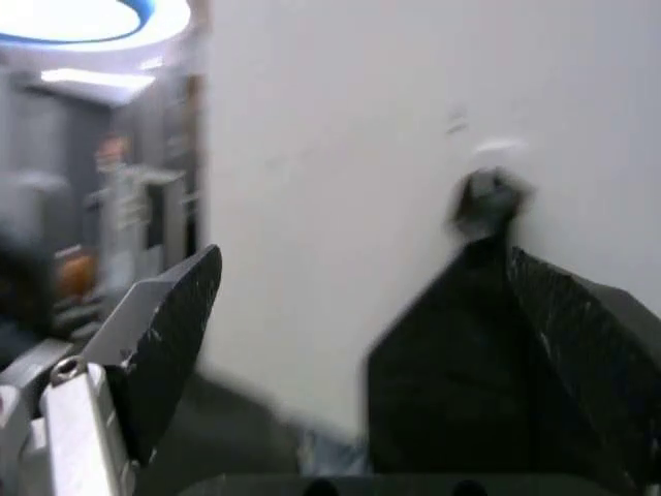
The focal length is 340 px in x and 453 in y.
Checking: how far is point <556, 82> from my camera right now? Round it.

Maybe 33 cm.

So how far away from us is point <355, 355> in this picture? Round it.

It's roughly 52 cm from the lens.

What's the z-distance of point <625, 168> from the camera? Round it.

That's 29 cm.

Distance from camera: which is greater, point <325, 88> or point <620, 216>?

That's point <325, 88>.

